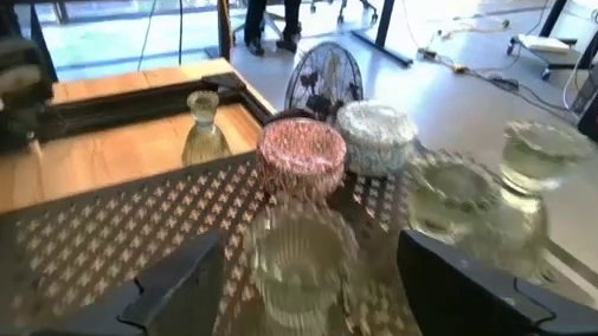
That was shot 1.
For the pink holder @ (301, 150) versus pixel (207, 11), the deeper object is pixel (207, 11).
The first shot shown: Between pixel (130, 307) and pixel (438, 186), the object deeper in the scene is pixel (438, 186).
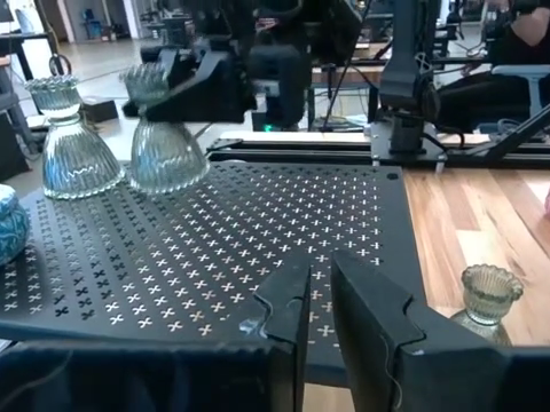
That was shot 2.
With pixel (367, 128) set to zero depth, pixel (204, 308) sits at -60.1 cm.
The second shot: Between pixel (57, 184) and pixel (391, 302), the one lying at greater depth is pixel (57, 184).
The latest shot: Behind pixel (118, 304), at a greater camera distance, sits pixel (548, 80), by 147.9 cm.
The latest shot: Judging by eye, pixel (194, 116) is 30.2 cm from the camera.
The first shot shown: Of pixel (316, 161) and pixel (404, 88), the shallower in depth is pixel (316, 161).
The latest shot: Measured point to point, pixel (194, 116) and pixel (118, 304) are 16.5 cm apart.
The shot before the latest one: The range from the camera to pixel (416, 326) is 20.0 cm.
